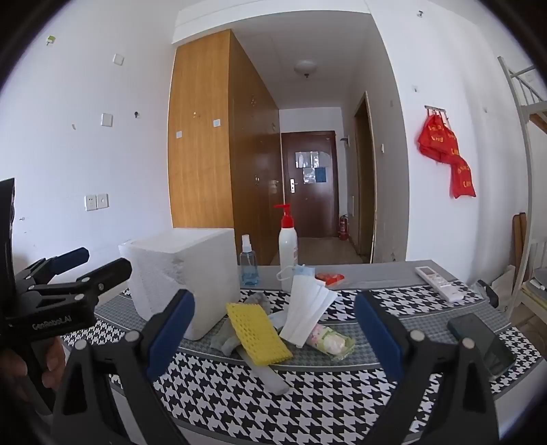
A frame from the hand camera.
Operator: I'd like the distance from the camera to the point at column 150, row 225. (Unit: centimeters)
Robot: 138.5 centimeters
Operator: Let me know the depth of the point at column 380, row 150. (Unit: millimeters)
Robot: 1655 millimeters
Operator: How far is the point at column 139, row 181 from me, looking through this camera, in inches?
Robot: 49.2 inches
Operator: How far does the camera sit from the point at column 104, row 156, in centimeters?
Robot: 90.5 centimeters
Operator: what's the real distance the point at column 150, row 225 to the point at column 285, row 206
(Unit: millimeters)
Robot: 1334 millimeters
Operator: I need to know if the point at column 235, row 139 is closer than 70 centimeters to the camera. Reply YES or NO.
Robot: NO
